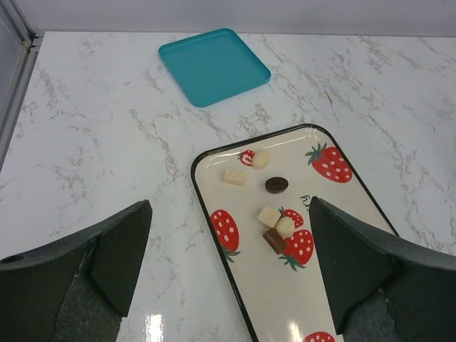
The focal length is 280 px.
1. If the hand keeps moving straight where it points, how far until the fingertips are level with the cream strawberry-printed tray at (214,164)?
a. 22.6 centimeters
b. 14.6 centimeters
a.
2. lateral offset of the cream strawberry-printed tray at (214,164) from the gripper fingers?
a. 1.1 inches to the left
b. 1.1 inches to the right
a.
